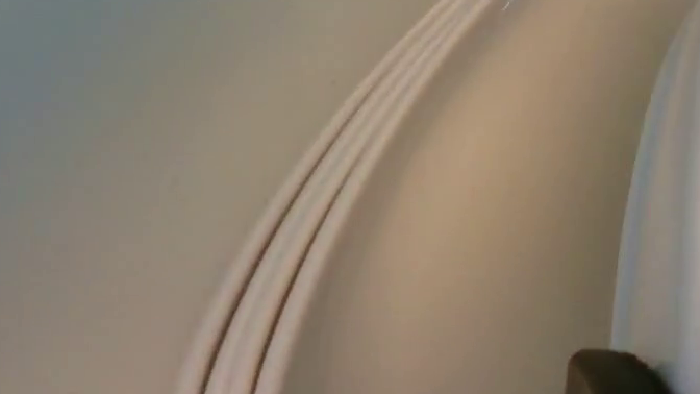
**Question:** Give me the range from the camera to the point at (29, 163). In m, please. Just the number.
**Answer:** 0.192

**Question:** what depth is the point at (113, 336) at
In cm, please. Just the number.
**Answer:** 19.9

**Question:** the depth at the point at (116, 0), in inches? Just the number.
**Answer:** 8.4

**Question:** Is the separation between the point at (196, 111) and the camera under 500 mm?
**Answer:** yes

